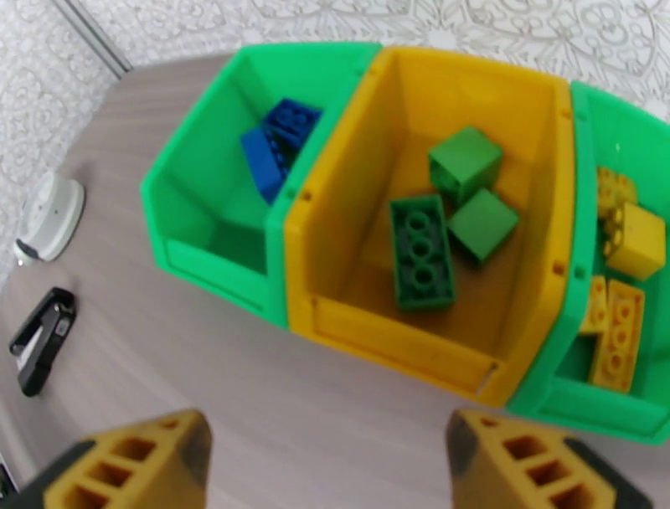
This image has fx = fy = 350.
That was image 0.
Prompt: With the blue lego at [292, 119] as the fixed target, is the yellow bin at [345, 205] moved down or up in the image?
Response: Up.

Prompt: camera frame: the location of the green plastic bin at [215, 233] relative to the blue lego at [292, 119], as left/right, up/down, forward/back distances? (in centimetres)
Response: Left 6.1cm / down 8.9cm / forward 0.8cm.

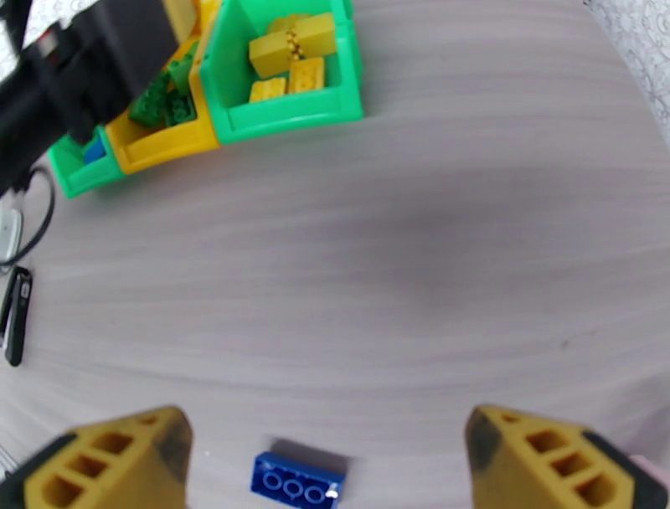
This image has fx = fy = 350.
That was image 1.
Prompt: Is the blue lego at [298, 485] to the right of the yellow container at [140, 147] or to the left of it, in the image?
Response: Right.

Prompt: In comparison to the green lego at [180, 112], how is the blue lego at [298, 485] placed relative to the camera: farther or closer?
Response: Closer.

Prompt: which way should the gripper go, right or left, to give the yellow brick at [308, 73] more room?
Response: Right.

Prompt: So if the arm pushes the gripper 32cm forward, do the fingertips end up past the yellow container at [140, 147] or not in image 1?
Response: Yep.

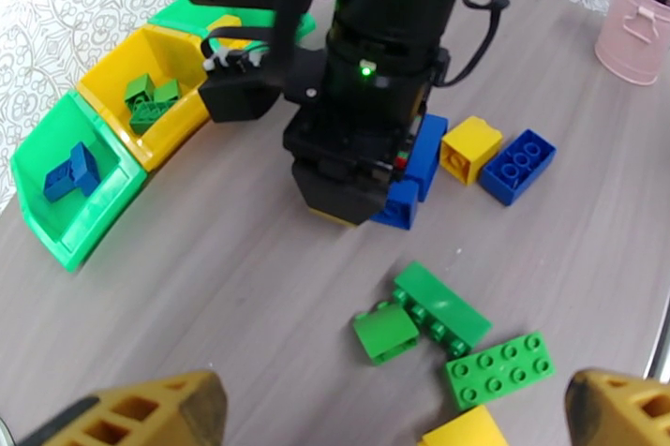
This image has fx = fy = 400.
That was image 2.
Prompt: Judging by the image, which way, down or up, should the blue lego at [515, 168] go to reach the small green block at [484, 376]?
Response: Down.

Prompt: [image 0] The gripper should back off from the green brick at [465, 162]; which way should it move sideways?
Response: Left.

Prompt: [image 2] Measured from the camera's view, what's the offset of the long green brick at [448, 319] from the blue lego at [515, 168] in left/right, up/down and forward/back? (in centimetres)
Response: Left 6.4cm / down 9.6cm / back 6.9cm.

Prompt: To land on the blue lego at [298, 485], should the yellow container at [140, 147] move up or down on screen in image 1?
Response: Down.

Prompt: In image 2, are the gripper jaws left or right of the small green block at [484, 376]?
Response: Left.

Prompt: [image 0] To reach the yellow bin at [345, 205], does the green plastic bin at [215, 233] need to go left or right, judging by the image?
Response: Right.

